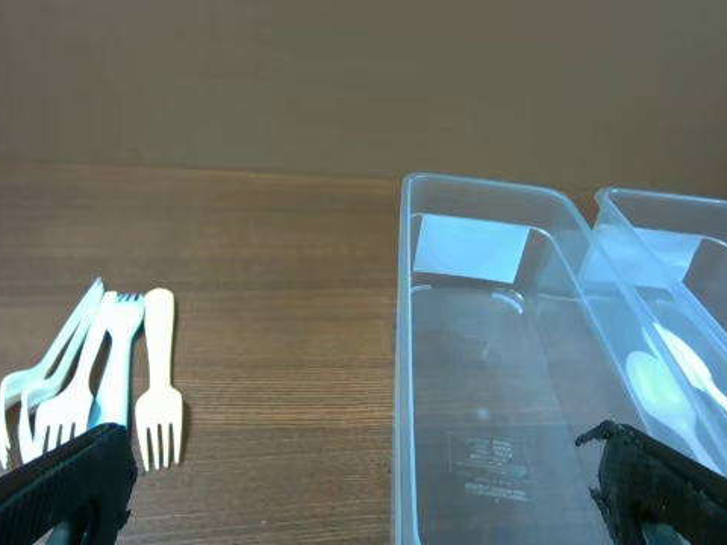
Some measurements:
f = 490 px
Question: What's the camera-distance offset of point 424,153 beyond point 15,255? Answer in cm. Answer in a sentence.
Answer: In this image, point 424,153 is behind point 15,255 by roughly 19.6 centimetres.

Question: What's the camera-distance offset of point 315,55 beyond point 695,259? Answer in cm. Answer in a sentence.
Answer: In this image, point 315,55 is behind point 695,259 by roughly 9.8 centimetres.

Question: What's the camera-distance offset of point 320,383 beyond point 47,438? Answer in cm. Answer in a sentence.
Answer: In this image, point 320,383 is behind point 47,438 by roughly 6.9 centimetres.

Question: Give me the range from the camera to point 155,286. Answer in cm. Answer in a sentence.
Answer: The estimated depth of point 155,286 from the camera is 39.6 centimetres.

Question: Quick check: how far is point 424,153 from point 47,438? Answer in cm. Answer in a sentence.
Answer: distance from point 424,153 to point 47,438 is roughly 48.6 centimetres

